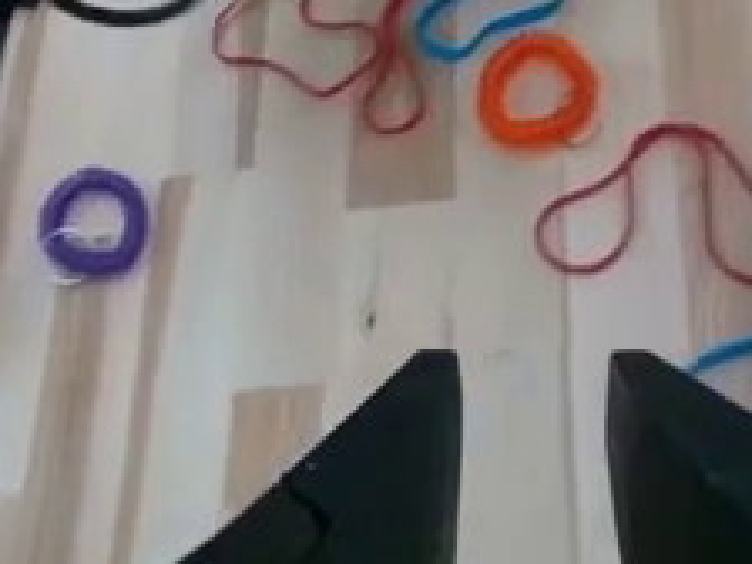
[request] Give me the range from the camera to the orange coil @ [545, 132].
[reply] 17.3 inches
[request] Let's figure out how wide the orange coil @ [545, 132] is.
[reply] 1.9 inches
